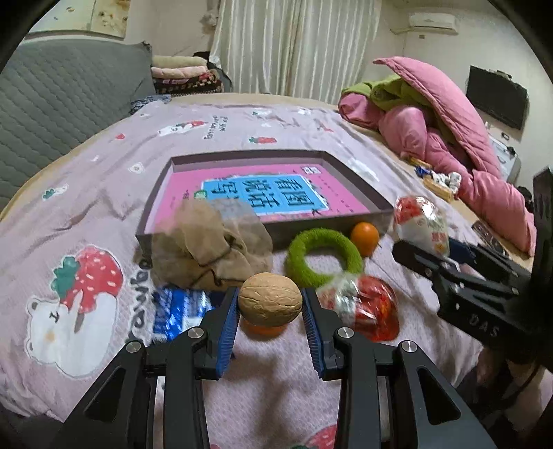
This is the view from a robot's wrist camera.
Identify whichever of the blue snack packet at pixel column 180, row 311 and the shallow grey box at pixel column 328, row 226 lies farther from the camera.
The shallow grey box
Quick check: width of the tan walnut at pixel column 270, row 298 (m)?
About 0.032 m
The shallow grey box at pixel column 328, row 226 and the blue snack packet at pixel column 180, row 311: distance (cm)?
About 16.6 cm
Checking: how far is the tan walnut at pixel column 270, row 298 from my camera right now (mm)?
About 99 mm
